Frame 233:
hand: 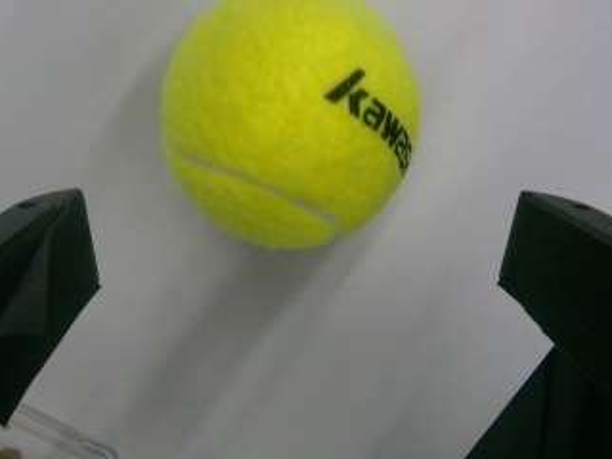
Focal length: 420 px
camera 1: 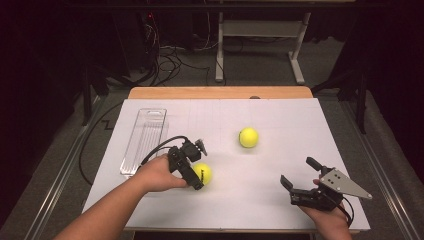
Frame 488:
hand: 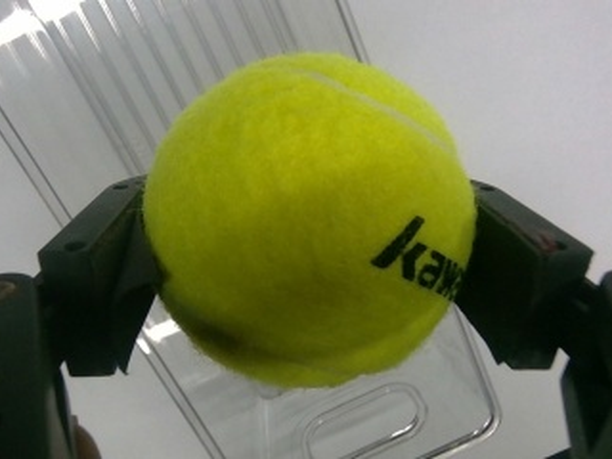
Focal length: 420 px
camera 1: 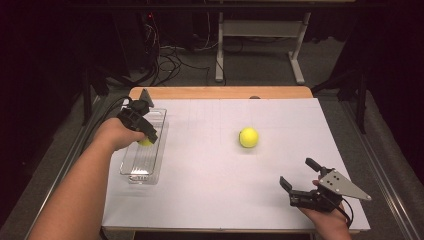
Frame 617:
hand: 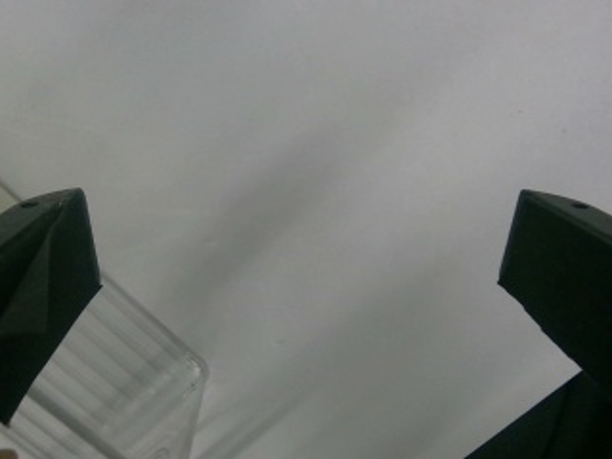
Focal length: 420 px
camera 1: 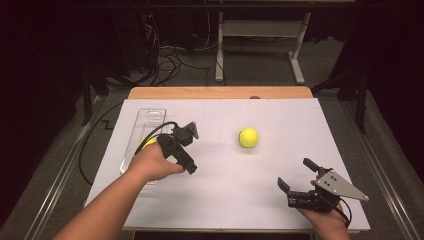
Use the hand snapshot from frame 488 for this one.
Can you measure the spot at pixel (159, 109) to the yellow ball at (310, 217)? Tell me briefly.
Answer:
14.9 cm or so.
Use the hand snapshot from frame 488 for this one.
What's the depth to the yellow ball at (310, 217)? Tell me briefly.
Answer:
Its depth is about 5.4 cm.
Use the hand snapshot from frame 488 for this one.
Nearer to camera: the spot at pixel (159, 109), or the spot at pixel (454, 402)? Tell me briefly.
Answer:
That's the spot at pixel (159, 109).
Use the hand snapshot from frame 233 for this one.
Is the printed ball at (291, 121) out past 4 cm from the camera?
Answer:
yes
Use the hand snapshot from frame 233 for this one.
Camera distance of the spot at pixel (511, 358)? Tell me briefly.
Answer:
I'd estimate 17.8 cm.
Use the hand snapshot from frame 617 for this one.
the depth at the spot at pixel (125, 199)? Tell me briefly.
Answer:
Estimated at 16.7 cm.
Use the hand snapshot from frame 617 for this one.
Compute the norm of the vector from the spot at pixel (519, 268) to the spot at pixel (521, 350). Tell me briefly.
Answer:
Approximately 14.9 cm.
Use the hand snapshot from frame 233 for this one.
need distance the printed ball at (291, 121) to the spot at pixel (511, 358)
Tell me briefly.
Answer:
Approximately 15.1 cm.
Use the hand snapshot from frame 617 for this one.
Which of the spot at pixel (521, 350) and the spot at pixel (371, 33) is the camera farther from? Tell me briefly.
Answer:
It's the spot at pixel (521, 350).
